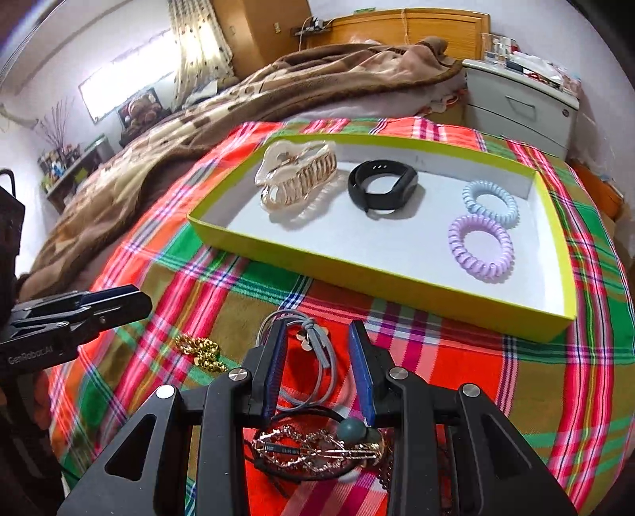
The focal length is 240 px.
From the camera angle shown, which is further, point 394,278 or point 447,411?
point 394,278

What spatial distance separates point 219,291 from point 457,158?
22.9 cm

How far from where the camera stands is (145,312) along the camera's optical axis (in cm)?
13.2

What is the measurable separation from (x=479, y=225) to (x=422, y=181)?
0.225ft

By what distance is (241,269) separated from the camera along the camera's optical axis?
17.9cm

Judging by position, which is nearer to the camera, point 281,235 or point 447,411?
point 447,411

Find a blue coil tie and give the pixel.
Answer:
[490, 203]

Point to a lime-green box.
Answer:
(397, 288)

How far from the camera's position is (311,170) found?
0.625ft

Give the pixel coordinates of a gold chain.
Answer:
(201, 351)

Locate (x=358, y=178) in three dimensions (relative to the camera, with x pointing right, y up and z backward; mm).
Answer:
(36, 75, -196)

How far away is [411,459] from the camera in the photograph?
42 mm

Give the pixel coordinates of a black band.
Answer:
(383,184)

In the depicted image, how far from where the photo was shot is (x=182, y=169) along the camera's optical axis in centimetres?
42.5

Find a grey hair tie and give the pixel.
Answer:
(314, 357)

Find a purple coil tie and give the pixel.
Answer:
(480, 248)

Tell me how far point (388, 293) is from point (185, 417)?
110mm

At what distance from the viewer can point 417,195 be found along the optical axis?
0.185 metres

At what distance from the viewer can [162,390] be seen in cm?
6.2

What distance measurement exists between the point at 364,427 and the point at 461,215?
0.161 m

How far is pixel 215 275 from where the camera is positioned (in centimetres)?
18.0

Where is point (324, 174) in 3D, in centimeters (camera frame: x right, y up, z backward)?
(0.8, 8.2, -20.7)

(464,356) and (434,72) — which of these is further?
(434,72)
